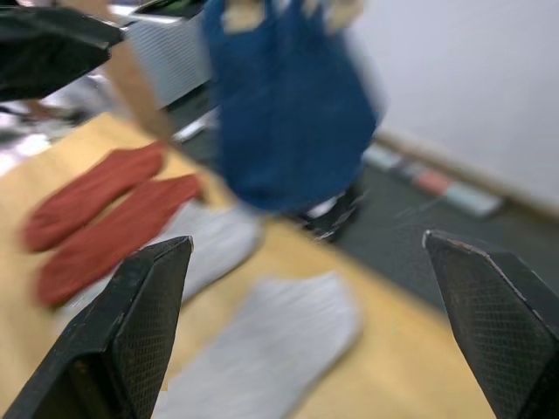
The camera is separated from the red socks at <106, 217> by 0.395 meters.
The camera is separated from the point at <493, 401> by 0.071 meters.
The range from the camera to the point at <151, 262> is 0.076 meters.
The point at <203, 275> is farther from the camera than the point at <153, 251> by 0.246 meters.
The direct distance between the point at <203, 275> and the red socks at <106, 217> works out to 0.154 meters.
